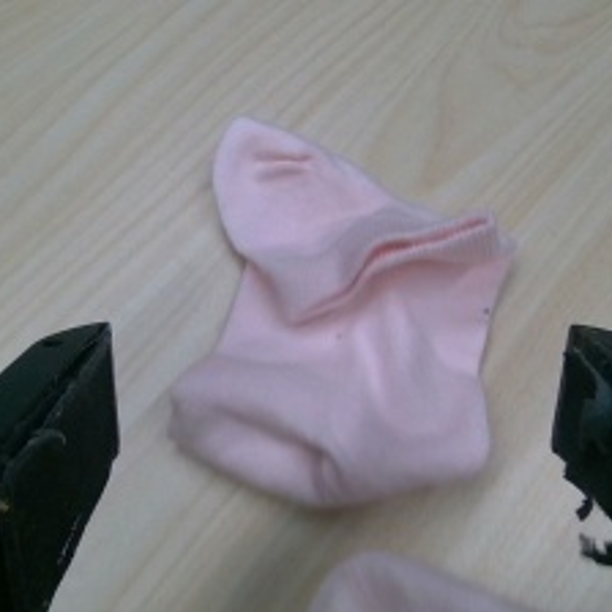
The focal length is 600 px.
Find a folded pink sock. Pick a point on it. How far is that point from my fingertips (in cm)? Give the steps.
Where the fingertips would meet: pixel (337, 367), depth ~ 11.4 cm
Folded pink sock: pixel (351, 359), depth ~ 17.7 cm
Ahead = object depth - fingertip depth = 17.7 - 11.4 = 6.3 cm
Right of the fingertips ~ 0.9 cm
Down from the fingertips ~ 0.2 cm
Distance = sqrt(ahead**2 + right**2 + down**2) = sqrt(6.3**2 + 0.9**2 + 0.2**2) = 6.4 cm
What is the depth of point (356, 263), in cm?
17.8
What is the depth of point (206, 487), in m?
0.164
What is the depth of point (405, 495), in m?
0.162
